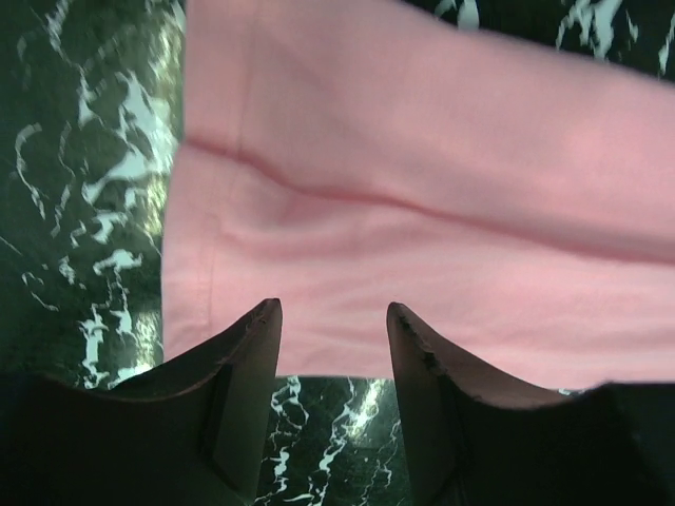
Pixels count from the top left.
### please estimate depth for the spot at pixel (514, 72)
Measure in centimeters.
roughly 17.0 cm

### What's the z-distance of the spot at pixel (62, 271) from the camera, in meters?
roughly 0.191 m

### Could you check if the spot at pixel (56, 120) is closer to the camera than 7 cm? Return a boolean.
false

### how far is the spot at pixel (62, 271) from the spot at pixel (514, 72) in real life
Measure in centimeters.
roughly 22.1 cm

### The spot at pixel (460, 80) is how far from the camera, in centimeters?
roughly 16.9 cm

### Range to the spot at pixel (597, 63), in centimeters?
roughly 17.3 cm

